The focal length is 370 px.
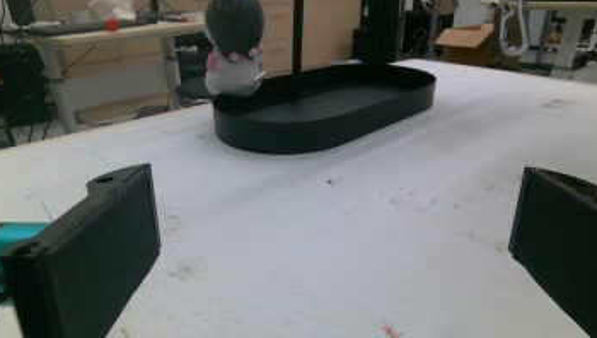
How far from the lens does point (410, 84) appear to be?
19.77 inches

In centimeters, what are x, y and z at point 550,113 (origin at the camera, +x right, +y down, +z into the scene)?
(28.8, -6.4, 42.1)

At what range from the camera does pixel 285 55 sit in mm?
2993

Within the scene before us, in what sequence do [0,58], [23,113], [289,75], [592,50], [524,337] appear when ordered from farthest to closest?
[592,50] → [23,113] → [0,58] → [289,75] → [524,337]

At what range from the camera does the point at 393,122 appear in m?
0.390

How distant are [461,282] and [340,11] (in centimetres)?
341.0

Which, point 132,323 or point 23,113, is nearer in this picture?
point 132,323

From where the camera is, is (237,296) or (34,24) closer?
(237,296)

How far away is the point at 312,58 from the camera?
321.7 cm

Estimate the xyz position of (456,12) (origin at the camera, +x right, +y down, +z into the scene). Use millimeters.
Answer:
(1494, -1480, 3459)

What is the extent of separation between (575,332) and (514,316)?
2.4 cm

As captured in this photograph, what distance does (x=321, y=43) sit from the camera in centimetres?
322.1

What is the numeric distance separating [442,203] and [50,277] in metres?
0.237

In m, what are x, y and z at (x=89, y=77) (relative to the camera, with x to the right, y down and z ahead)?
(-0.915, -0.400, 1.600)

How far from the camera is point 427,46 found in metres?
3.393

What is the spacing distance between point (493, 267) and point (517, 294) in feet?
0.063

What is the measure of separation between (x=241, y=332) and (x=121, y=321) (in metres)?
0.054

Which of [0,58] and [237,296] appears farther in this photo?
[0,58]

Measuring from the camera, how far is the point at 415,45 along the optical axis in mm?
3463

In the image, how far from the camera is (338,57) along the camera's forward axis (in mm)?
3409

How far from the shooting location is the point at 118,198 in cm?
7.5

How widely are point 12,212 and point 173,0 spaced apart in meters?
2.251

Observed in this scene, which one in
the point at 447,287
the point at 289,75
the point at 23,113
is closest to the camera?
the point at 447,287
